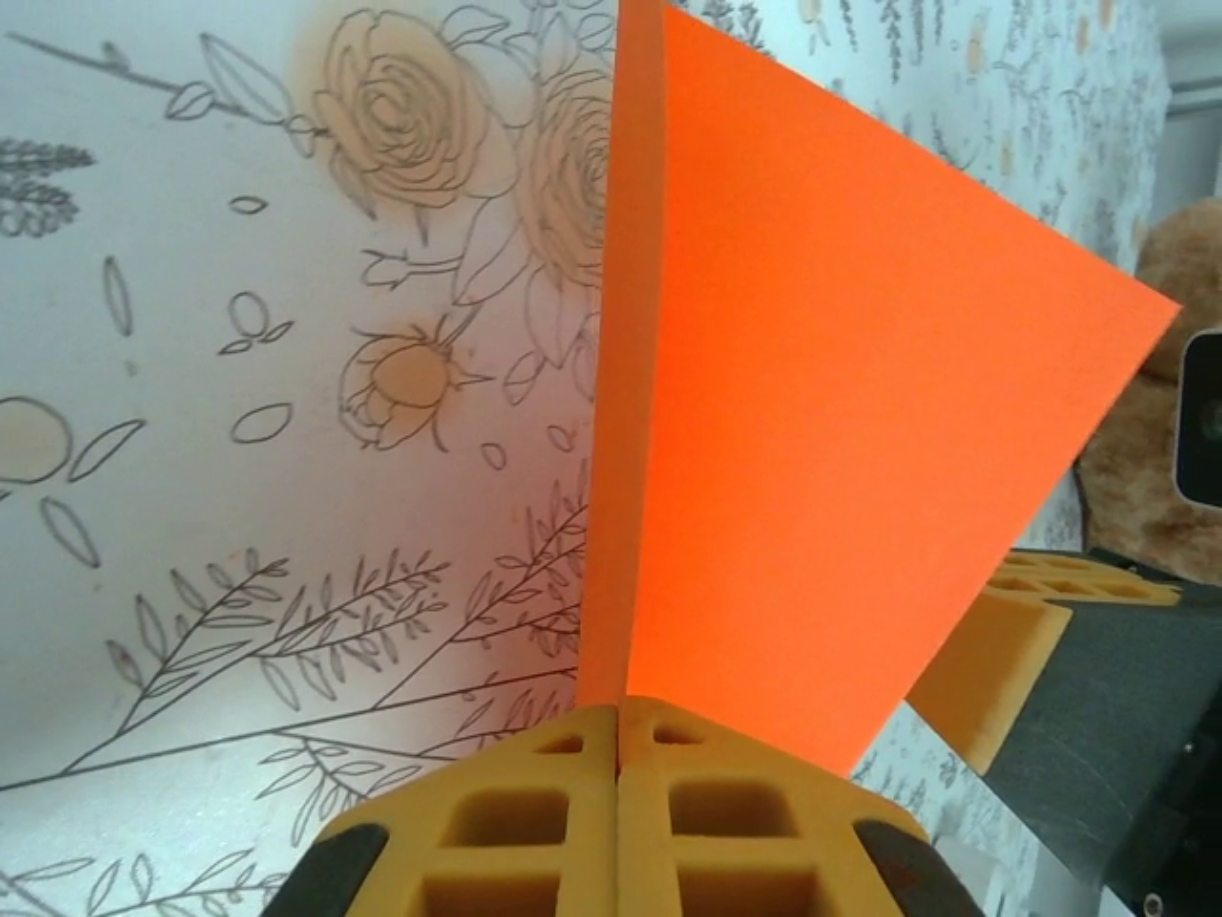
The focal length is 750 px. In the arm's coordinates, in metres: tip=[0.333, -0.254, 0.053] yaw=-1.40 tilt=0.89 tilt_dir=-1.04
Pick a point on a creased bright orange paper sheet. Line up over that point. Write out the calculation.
Creased bright orange paper sheet: pixel (860, 363)
Spot straight below the gripper: (417, 649)
Error right in the image ≈ 0.032 m
Error up in the image ≈ 0.045 m
Image right, in the arm's axes = (cos(yaw), sin(yaw)) = (cos(-1.40), sin(-1.40)) = (0.170, -0.985)
Image up, in the arm's axes = (-sin(yaw), cos(yaw)) = (0.985, 0.170)
Move = error right × image right + error up × image up = 0.032 × (0.170, -0.985) + 0.045 × (0.985, 0.170) = (0.050, -0.024) m
Target = tip + move = (0.333, -0.254) + (0.050, -0.024) = (0.383, -0.278) m
Length of the move = √(0.050² + (-0.024)²) = 0.055 m
Lined up before moving (within 0.02 m)? 0.055 ≥ 0.02, so no
